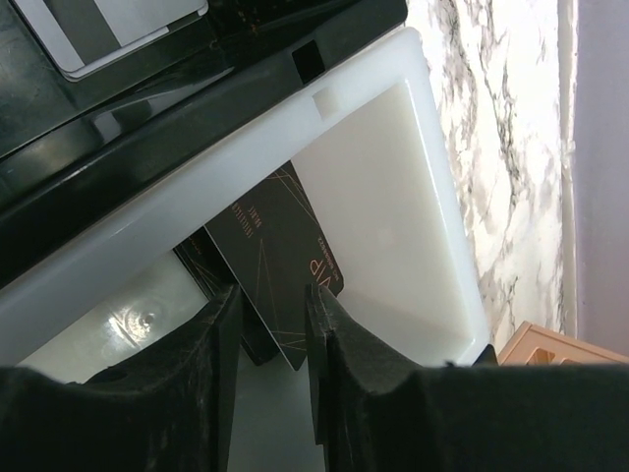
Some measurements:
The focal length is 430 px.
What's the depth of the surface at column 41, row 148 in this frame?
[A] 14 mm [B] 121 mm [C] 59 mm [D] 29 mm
[B] 121 mm
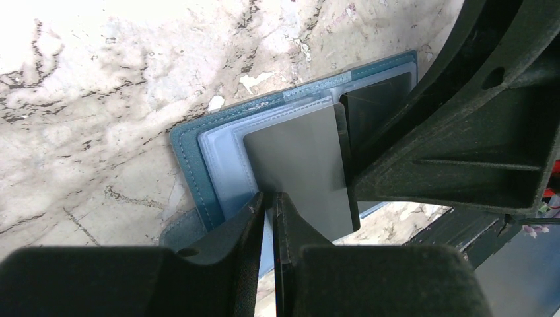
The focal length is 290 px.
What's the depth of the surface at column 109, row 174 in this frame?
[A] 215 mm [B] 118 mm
[B] 118 mm
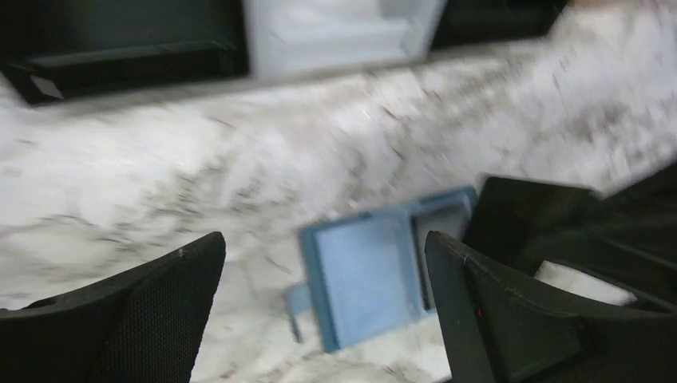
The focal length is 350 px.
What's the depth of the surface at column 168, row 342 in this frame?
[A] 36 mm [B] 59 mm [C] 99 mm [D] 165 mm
[C] 99 mm
